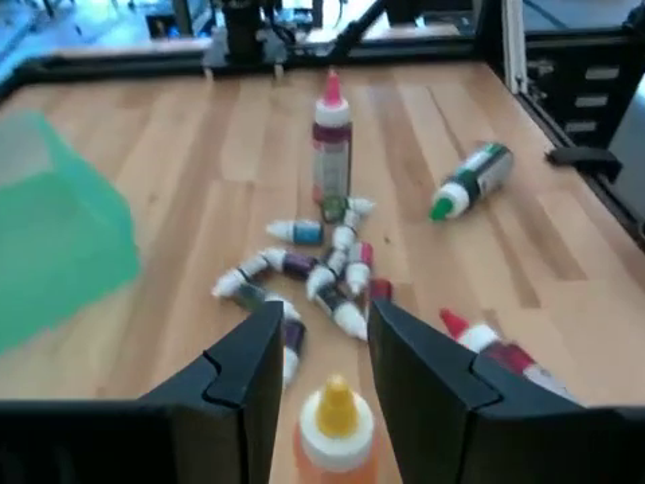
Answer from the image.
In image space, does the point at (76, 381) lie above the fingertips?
No.

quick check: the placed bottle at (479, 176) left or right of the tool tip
The answer is right.

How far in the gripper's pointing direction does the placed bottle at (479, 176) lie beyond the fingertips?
The placed bottle at (479, 176): 277mm.

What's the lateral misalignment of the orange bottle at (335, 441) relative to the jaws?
Around 6mm right.

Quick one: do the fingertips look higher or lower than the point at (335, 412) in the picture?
The fingertips are higher in the picture.

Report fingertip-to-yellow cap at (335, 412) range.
The yellow cap at (335, 412) is 53mm away.

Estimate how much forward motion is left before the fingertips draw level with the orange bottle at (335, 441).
I'd say 21mm.

